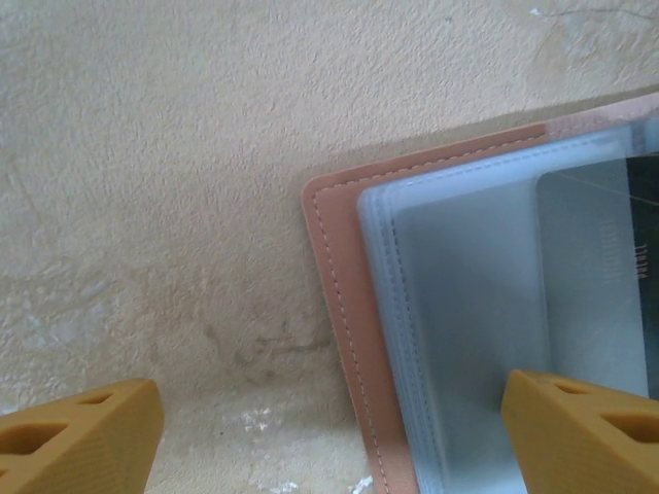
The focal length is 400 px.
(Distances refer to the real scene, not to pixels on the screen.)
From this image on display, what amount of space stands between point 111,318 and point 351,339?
6.0 centimetres

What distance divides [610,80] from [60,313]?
14.6 centimetres

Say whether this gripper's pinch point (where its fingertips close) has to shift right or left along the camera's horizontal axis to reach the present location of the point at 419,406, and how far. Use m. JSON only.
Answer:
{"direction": "right", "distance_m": 0.022}

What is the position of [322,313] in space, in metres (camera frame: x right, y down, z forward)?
(-0.001, 0.017, 0.101)

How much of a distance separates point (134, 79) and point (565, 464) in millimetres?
119

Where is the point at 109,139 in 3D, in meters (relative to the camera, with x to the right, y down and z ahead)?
(-0.051, -0.025, 0.094)

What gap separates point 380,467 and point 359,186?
2.90 inches

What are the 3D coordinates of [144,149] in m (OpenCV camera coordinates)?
(-0.043, -0.022, 0.094)

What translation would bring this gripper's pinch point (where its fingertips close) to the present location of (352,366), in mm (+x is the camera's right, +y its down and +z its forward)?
(6, -4, 7)

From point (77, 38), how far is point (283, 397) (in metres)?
0.099

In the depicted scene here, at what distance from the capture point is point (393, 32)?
0.093m

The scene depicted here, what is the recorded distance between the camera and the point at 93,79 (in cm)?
9.2

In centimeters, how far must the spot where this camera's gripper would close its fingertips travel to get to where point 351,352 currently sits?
1.1

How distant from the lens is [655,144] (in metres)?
0.097

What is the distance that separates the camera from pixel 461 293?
0.090 m

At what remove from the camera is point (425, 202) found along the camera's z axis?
0.087 m

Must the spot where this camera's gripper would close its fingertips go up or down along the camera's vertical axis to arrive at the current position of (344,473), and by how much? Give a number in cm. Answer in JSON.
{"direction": "down", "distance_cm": 2.8}

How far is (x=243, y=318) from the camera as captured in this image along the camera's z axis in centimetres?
10.1

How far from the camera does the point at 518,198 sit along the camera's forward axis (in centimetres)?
8.7

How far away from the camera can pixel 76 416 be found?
73 millimetres

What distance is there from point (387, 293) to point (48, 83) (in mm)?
91

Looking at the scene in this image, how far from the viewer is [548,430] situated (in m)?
0.077
